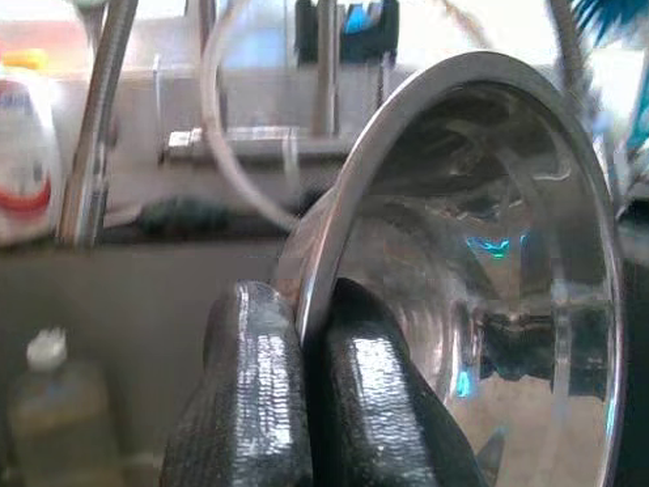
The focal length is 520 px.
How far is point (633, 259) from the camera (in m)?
0.371
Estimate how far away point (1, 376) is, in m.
0.450
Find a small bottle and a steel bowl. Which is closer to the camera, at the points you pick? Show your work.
Small bottle: pixel (58, 410), depth ~ 40.5 cm
Steel bowl: pixel (465, 210), depth ~ 17.0 cm
Depths: 17.0 < 40.5
Closer: steel bowl
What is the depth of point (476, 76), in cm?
11.2
